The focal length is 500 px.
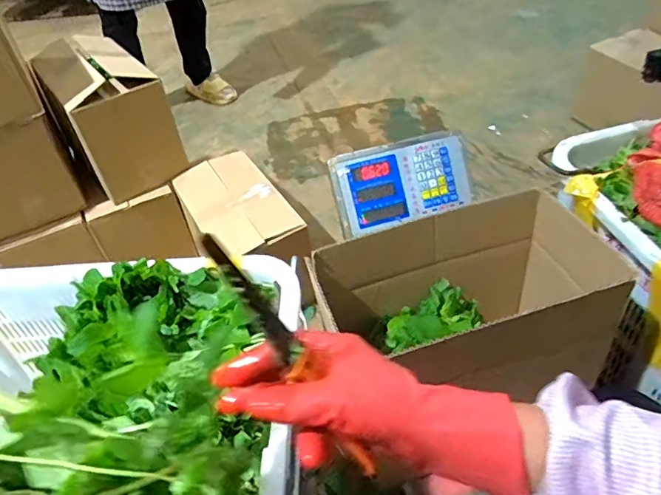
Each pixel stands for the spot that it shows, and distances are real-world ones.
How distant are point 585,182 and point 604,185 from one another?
25mm

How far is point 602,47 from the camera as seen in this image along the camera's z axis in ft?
4.171

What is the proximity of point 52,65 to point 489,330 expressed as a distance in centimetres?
98.8

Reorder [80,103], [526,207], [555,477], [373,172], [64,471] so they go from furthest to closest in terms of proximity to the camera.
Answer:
1. [80,103]
2. [373,172]
3. [526,207]
4. [555,477]
5. [64,471]

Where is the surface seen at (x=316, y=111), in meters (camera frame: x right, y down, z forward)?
(-0.043, -0.431, 1.579)

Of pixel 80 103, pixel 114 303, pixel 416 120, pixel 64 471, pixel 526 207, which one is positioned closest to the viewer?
pixel 64 471

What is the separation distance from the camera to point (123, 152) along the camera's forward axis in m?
0.987

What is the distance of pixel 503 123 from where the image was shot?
1.381 m

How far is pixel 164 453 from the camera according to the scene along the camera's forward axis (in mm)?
323

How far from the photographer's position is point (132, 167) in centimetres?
100.7

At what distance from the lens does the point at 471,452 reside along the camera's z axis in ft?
1.032

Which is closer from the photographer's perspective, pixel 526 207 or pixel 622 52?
pixel 526 207

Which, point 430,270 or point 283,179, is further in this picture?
point 283,179

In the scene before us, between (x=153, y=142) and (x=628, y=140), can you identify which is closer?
(x=628, y=140)

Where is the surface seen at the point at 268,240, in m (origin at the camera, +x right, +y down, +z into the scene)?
(-0.116, -0.013, 0.923)

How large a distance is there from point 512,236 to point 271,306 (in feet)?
1.186

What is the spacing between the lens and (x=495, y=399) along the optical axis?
1.101ft

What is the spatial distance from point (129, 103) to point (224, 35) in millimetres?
1079

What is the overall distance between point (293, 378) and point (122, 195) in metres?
0.822

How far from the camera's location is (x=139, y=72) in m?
0.971

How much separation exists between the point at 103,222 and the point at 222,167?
0.888 ft

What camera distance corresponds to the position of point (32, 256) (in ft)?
3.303

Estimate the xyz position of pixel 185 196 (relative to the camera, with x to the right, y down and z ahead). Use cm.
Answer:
(-29.5, -10.5, 101.4)
